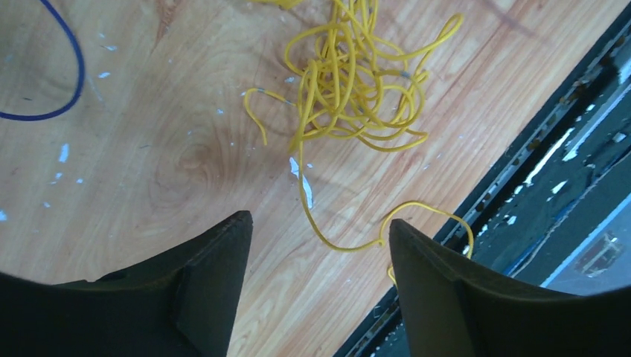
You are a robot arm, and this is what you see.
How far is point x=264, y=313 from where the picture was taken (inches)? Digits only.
8.3
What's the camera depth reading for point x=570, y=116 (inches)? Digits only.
8.7
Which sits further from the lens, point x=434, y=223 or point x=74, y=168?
point x=434, y=223
